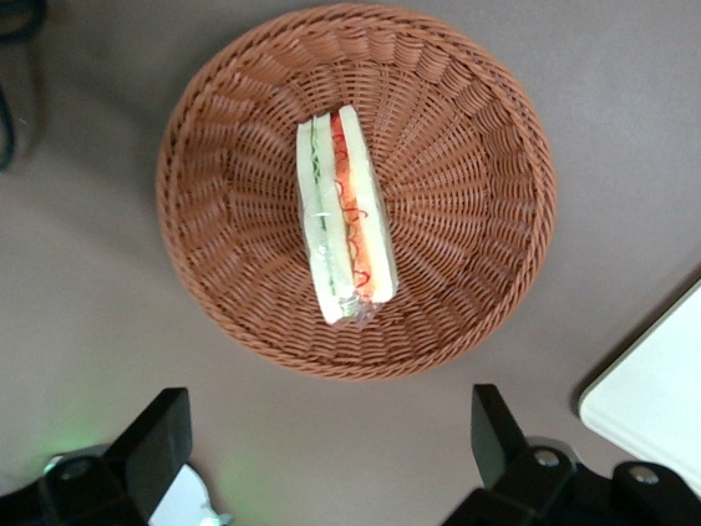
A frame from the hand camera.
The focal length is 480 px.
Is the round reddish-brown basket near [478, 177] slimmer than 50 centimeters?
yes
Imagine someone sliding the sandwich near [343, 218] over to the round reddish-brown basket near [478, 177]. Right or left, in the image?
right
